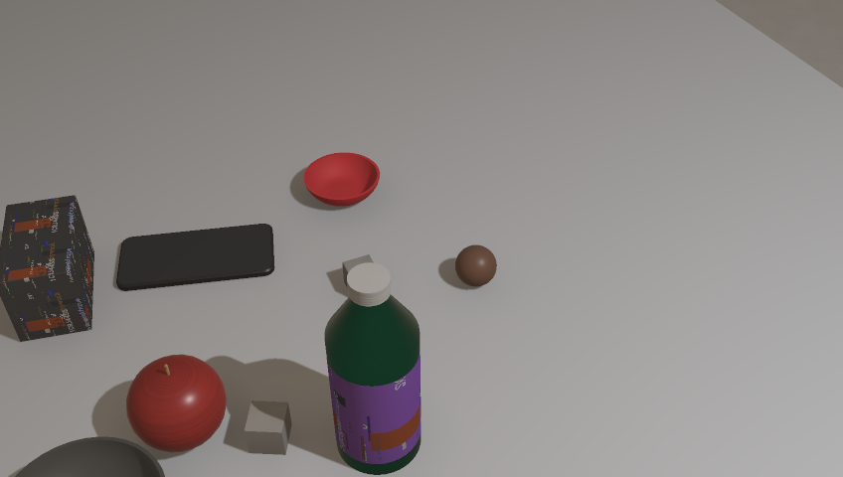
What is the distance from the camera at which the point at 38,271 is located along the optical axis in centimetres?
80.2

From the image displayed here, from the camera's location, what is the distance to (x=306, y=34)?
125.0 cm

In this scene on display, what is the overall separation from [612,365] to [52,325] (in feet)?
1.653

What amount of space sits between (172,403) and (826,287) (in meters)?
0.610

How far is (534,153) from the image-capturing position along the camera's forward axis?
1.049 metres

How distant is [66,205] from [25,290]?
0.330 feet

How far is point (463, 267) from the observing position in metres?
0.869

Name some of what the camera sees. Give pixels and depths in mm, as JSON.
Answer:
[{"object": "phone", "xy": [196, 256], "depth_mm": 913}, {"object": "ball", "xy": [475, 265], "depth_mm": 864}]

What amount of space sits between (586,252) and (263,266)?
1.046 ft

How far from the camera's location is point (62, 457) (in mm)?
717

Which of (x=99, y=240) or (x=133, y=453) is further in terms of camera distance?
(x=99, y=240)

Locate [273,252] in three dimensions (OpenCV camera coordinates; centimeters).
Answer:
(-14.7, 1.4, 92.4)

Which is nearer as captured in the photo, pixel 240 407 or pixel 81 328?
pixel 240 407

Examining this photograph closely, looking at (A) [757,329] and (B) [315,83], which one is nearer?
(A) [757,329]

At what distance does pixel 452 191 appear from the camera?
1.000 meters

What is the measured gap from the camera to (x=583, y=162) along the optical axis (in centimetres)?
103.6

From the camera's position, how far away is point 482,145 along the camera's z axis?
1061mm

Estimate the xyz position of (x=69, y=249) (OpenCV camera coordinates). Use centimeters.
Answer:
(-31.3, 1.0, 82.3)
